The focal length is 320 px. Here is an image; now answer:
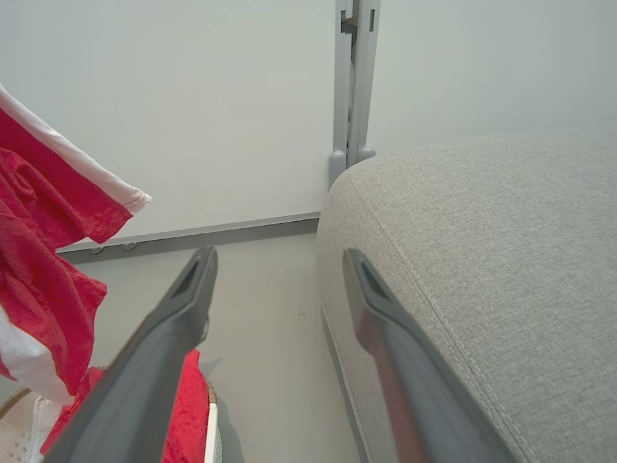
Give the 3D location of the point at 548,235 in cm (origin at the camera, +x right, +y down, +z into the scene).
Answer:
(19.7, 0.3, 28.3)

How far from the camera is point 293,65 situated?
60.5 centimetres

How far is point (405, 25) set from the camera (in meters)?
0.607

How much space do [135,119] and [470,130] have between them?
2.410 ft

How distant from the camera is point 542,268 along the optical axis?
10.17 inches

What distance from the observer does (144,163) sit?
64.5cm

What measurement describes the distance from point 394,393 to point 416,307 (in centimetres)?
21.8

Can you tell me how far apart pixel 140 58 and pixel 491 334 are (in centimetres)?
65.3

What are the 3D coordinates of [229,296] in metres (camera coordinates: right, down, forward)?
(-0.175, 0.145, 0.686)

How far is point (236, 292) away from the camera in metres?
0.695

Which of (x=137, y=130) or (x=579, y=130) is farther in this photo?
(x=137, y=130)

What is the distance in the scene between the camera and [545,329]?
0.224 metres

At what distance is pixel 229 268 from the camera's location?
75.7 cm

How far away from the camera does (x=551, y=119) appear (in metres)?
0.791

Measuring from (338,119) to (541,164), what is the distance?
405 mm

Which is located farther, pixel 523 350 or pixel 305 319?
pixel 305 319

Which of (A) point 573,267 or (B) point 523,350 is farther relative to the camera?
(A) point 573,267

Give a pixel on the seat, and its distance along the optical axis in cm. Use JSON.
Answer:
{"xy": [499, 256], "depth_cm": 27.4}
